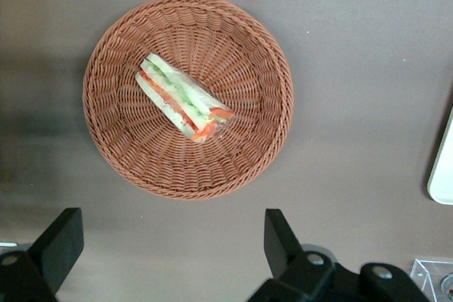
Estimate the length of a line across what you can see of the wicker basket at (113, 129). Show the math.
Real size: about 29.1 cm
Edges: (82, 97), (293, 97)
Size in pixels = 293 - 82 = 211 px
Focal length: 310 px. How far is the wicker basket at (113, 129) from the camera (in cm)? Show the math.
Depth = focal length * real size / size in pixels = 310 * 29.1 / 211 = 42.8 cm
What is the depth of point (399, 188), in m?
0.518
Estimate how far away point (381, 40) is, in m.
0.450
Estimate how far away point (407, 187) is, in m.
0.517
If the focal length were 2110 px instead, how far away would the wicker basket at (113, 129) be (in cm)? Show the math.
Depth = focal length * real size / size in pixels = 2110 * 29.1 / 211 = 291.0 cm
